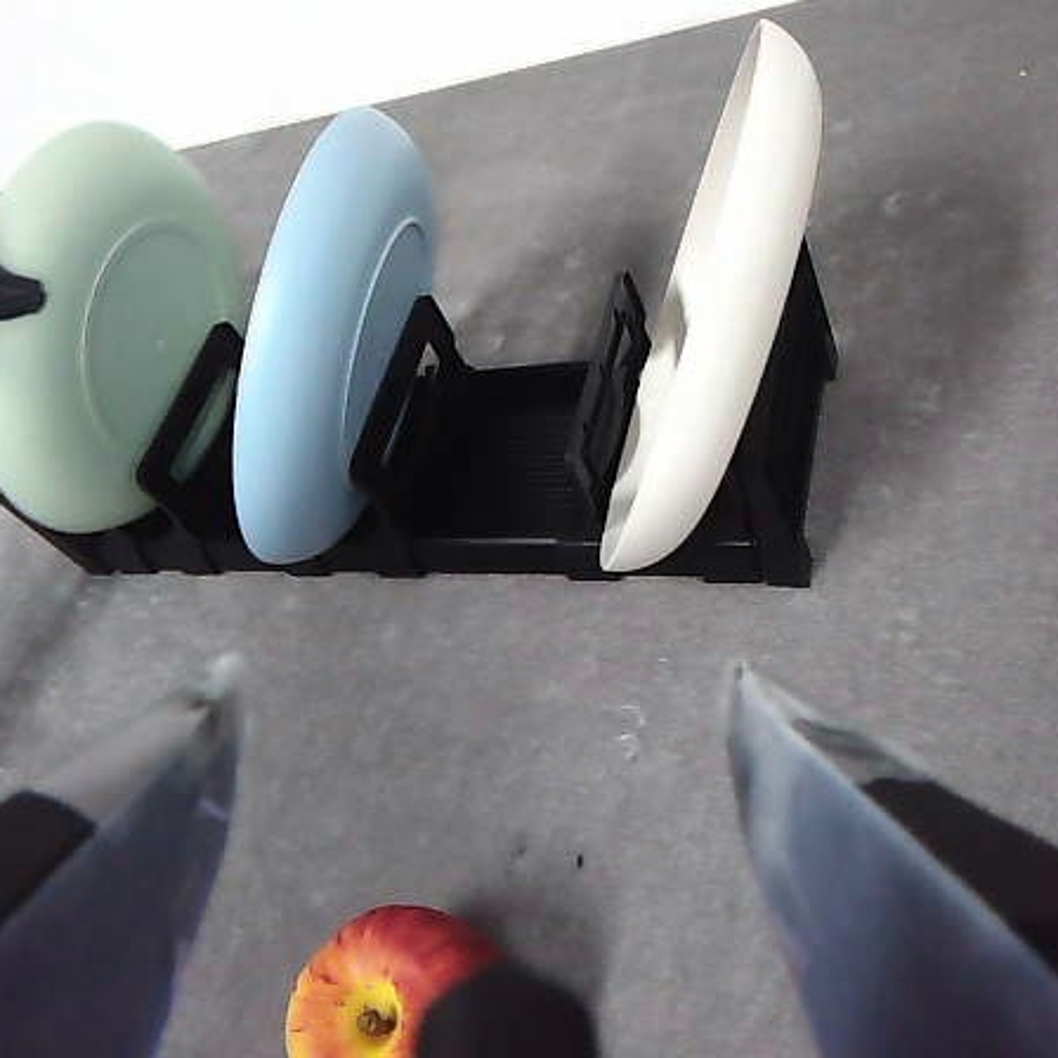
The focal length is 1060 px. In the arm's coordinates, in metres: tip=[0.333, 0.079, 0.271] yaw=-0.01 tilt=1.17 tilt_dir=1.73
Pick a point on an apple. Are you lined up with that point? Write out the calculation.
Apple: pixel (390, 985)
Where the gripper would land if lowered vertically: below the image
Error right in the image ≈ -0.107 m
Error up in the image ≈ 0.042 m
Image right, in the arm's axes = (cos(yaw), sin(yaw)) = (cos(-0.01), sin(-0.01)) = (1.000, -0.010)
Image up, in the arm's axes = (-sin(yaw), cos(yaw)) = (0.010, 1.000)
Move = error right × image right + error up × image up = -0.107 × (1.000, -0.010) + 0.042 × (0.010, 1.000) = (-0.107, 0.043) m
Target = tip + move = (0.333, 0.079) + (-0.107, 0.043) = (0.226, 0.122) m
Distance to move = √((-0.107)² + 0.043²) = 0.115 m
Lined up (within 0.02 m)? 0.115 ≥ 0.02, so no
